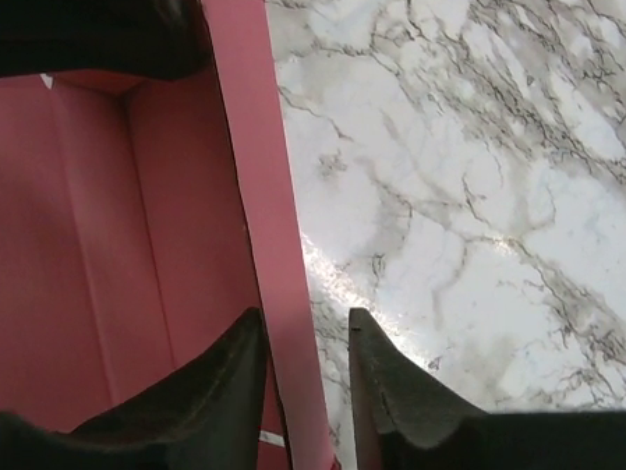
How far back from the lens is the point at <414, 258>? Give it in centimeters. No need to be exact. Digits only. 31
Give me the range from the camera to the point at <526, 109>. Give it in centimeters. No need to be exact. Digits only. 33
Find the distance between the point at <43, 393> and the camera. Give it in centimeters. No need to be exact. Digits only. 17
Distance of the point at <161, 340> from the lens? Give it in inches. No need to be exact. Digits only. 8
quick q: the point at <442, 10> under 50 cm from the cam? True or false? true
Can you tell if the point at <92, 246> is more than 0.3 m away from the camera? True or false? false
